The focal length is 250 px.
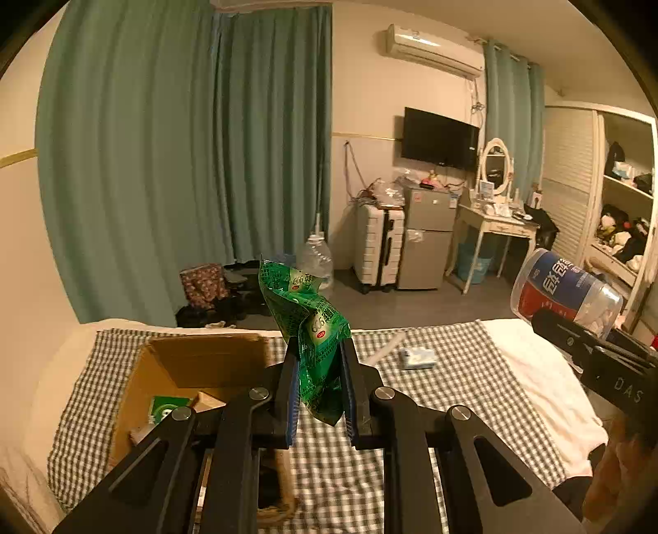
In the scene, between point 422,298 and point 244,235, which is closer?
point 422,298

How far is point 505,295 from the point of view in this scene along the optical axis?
1.802 meters

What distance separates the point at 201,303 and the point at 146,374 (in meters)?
1.300

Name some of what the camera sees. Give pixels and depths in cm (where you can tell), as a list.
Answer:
- green pack [167, 407]
- checked cloth [473, 370]: 46.6 cm
- open cardboard box [165, 370]: 38.0 cm
- water bottle [317, 259]
- crumpled green snack packet [306, 321]: 10.3 cm
- white tube [387, 349]: 52.8 cm

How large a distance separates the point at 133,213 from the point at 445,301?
2.019 m

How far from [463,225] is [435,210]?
0.565 m

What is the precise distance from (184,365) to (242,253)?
1811 millimetres

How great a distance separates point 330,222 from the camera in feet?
6.504

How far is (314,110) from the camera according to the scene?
1569 mm

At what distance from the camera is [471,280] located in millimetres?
1916

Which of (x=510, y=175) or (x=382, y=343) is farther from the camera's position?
(x=510, y=175)

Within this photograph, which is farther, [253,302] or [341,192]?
[341,192]

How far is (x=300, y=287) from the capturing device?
0.114 metres

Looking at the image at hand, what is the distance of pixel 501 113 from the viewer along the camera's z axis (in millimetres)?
1382

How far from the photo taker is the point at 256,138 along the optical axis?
1668 millimetres

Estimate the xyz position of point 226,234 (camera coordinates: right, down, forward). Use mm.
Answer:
(-750, -386, 1956)

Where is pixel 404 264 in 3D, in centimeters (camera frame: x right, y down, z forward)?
(61.0, -11.9, 173.3)

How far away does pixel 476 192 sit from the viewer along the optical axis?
1668 mm
